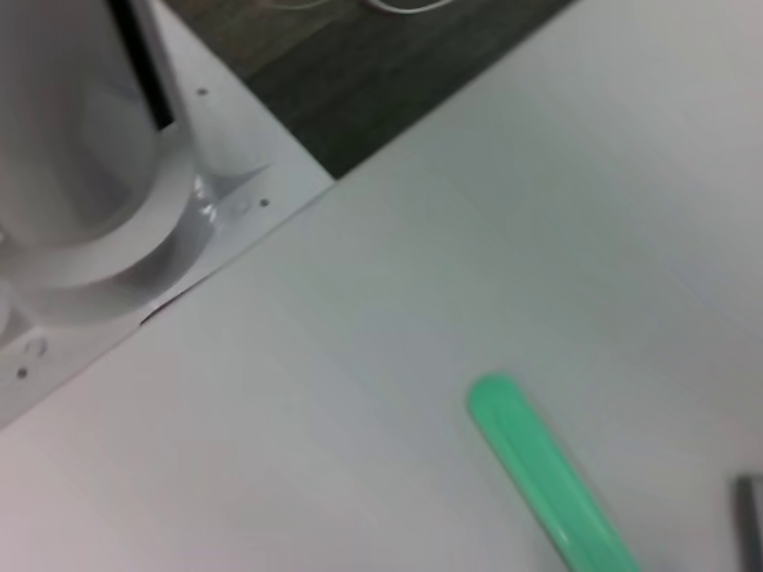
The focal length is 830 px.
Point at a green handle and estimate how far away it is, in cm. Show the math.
Position in the image: (572, 517)
Edge pixels: (524, 497), (571, 467)
Span in the image = √((571 − 524)² + (497 − 467)²) = 56 px
Actual span ≈ 1.6 cm
Depth = focal length × actual span ÷ span in the image = 830 × 1.6 ÷ 56 = 23.7 cm
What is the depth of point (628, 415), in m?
0.253
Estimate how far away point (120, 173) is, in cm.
63.0
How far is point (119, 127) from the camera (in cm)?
58.5
